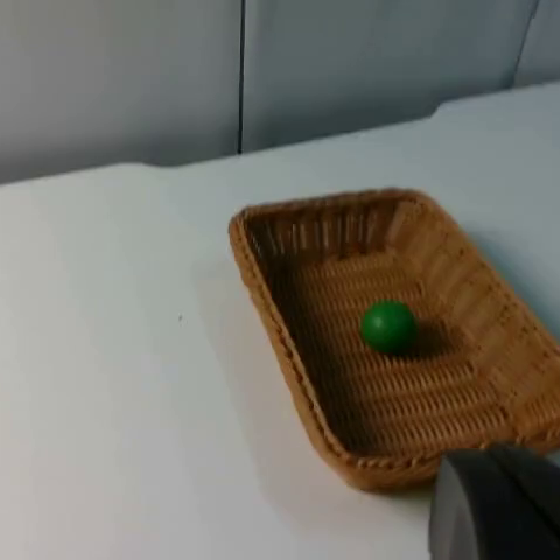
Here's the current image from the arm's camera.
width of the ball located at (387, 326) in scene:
4.3cm.
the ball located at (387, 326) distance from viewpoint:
55.9cm.
